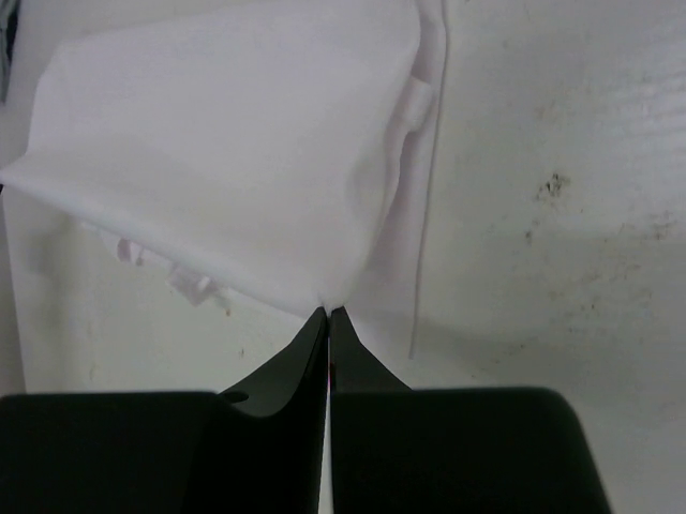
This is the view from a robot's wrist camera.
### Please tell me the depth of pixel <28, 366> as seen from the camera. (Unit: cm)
roughly 59 centimetres

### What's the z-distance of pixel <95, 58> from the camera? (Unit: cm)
roughly 31 centimetres

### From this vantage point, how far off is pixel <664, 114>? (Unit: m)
roughly 0.12 metres

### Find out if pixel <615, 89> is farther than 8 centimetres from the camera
yes

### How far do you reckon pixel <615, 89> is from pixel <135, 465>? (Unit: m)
roughly 0.15 metres

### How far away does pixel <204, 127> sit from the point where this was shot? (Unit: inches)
roughly 9 inches

